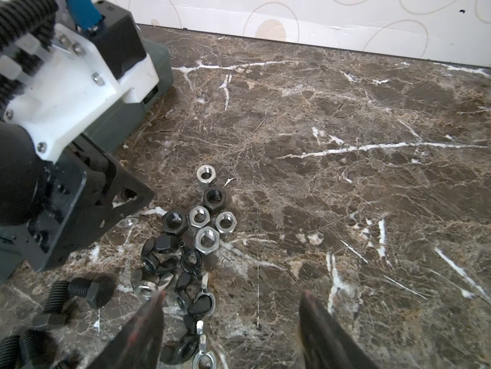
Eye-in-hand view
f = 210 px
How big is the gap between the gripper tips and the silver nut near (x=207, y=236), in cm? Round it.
About 12 cm.
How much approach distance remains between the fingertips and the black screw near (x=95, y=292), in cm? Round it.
About 6 cm.
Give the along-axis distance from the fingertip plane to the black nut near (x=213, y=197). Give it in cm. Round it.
About 14 cm.
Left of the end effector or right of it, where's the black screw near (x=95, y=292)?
Left.
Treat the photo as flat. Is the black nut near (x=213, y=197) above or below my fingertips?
Above.
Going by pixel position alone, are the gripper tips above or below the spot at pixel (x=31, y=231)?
Below.
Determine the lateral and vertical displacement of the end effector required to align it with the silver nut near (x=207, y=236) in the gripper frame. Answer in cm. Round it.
Left: 2 cm, down: 5 cm.
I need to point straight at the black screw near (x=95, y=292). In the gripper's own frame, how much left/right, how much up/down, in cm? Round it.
Left: 11 cm, down: 6 cm.
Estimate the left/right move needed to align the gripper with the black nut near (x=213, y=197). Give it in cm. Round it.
Left: 2 cm.
